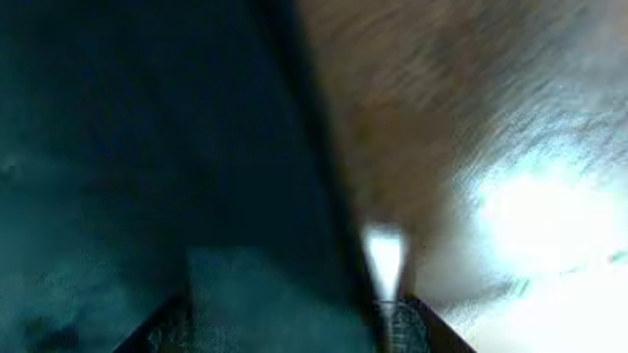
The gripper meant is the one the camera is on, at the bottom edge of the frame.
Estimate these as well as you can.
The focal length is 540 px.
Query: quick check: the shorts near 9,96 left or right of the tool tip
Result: left
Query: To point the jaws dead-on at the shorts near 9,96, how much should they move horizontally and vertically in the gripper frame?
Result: 4.4 cm left; 4.2 cm up
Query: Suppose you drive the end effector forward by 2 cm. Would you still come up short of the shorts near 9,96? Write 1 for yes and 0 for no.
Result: 0
